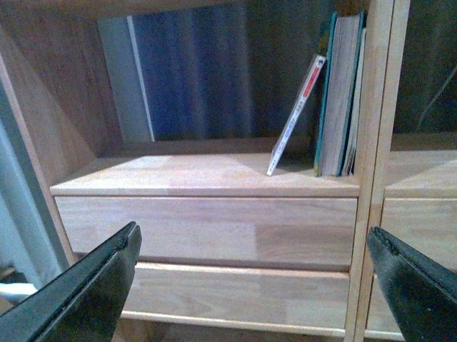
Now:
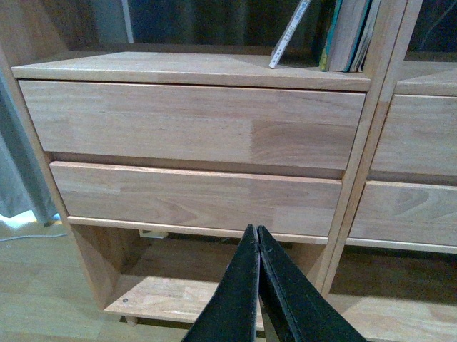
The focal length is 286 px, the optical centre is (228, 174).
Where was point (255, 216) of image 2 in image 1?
[267, 309]
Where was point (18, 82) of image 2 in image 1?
[54, 198]
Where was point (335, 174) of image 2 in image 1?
[341, 269]
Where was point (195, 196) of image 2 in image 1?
[208, 290]
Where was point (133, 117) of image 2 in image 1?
[148, 224]
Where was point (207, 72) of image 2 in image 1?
[211, 185]
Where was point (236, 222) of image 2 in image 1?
[250, 314]
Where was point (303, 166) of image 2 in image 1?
[307, 262]
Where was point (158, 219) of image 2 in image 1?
[175, 311]
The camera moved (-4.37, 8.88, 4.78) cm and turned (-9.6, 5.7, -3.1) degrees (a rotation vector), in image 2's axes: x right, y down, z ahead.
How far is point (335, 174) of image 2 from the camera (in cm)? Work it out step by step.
Same point in image 1: (341, 269)
Lens distortion: small
Corrected for the turn = (341, 269) rotated by (9.6, -5.7, 3.1) degrees = (302, 221)
Disparity in y = 221 - 174 = 47 px
Pixels from centre = 221 - 174 = 47 px
Depth = (focal length * move down - pixels from centre * move ahead) / disparity = (286 * 8.88 - 47 * 4.78) / 47 = (2539.68 - 224.66) / 47 = 2315.02 / 47 = 49.3 cm
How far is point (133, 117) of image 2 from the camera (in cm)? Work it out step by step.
Same point in image 1: (148, 224)
Lens distortion: small
Corrected for the turn = (148, 224) rotated by (9.6, -5.7, 3.1) degrees = (116, 171)
Disparity in y = 171 - 117 = 54 px
Pixels from centre = 171 - 174 = -3 px
Depth = (focal length * move down - pixels from centre * move ahead) / disparity = (286 * 8.88 - (-3) * 4.78) / 54 = (2539.68 - (-14.34)) / 54 = 2554.02 / 54 = 47.3 cm
